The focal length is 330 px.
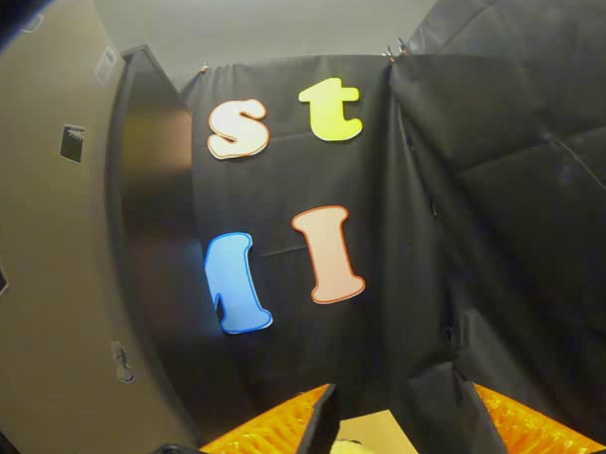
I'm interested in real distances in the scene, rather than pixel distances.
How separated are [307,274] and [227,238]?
0.722 ft

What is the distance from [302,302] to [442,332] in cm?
36.7

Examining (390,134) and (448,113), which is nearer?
(448,113)

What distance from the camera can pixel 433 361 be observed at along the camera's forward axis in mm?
688

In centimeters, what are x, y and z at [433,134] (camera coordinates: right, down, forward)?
(27.9, -24.5, 63.8)

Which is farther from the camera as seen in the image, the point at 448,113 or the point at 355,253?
the point at 355,253

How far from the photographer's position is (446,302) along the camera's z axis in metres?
0.703

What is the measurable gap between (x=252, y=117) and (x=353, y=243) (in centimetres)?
47.3

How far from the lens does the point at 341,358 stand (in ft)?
2.453

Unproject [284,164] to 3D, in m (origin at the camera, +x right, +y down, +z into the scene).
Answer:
(-0.055, -0.183, 0.805)

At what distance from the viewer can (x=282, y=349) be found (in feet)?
2.380

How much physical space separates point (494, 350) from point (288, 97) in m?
0.917

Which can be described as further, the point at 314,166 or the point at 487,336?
the point at 314,166

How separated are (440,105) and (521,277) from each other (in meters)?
0.451

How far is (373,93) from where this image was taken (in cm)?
87.0

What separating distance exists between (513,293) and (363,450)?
425mm

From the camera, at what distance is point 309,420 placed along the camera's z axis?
3.80 inches

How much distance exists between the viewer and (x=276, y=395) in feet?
2.301

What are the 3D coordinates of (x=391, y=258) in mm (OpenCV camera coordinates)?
(228, 91, 782)

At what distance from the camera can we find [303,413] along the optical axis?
103mm

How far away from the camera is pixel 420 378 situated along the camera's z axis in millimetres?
698
